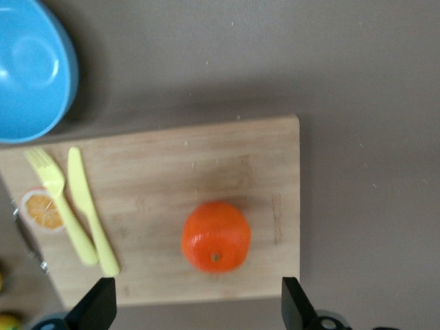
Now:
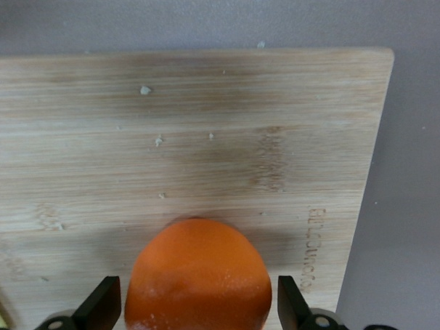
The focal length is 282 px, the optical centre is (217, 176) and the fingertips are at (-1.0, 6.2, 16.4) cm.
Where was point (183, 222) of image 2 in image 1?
[206, 203]
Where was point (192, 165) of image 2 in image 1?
[209, 175]
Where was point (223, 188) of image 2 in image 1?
[225, 185]
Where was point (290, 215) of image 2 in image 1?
[261, 197]
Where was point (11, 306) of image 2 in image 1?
[121, 254]
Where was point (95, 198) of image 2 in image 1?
[163, 193]
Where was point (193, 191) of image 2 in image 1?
[211, 187]
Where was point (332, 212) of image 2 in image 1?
[284, 195]
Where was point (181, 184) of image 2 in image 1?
[205, 184]
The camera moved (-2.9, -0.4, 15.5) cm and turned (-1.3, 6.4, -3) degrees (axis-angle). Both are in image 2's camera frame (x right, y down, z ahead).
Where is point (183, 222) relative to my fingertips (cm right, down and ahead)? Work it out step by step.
Match in image 1: (206, 203)
Lens distortion: small
With the camera's turn undone = (206, 203) rotated by (1.3, -6.4, 3) degrees = (173, 195)
Parallax in y = 195 - 222 = -27 px
Pixels from centre = 195 - 176 = 19 px
Depth = (focal length × move down - pixels from centre × move ahead) / parallax = (282 × (-0.4) - 19 × 15.5) / (-27) = (-112.8 - 294.5) / (-27) = -407.3 / (-27) = 15.1 cm
Right of the camera = (x - centre x) × depth / focal length = (183 - 217) × 15.1 / 282 = -1.8 cm
Down from the camera = (y - centre y) × depth / focal length = (222 - 176) × 15.1 / 282 = 2.5 cm
From the fingertips = (right, down, depth) - fingertips = (-1.8, 2.5, 15.1) - (-1.0, 6.2, 16.4) = (-0.8, -3.7, -1.3) cm
Would closing now pinch that exact spot? no
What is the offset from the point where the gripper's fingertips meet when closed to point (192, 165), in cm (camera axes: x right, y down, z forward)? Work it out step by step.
Match in image 1: (209, 175)
Lens distortion: small, but the shift is too small to rely on once the turn is undone
Depth by eye ≈ 14.6 cm
Right of the camera = (x - centre x) × depth / focal length = (192 - 217) × 14.6 / 282 = -1.3 cm
Down from the camera = (y - centre y) × depth / focal length = (165 - 176) × 14.6 / 282 = -0.6 cm
From the fingertips = (right, down, depth) - fingertips = (-1.3, -0.6, 14.6) - (-1.0, 6.2, 16.4) = (-0.3, -6.8, -1.8) cm
Would closing now pinch that exact spot? no
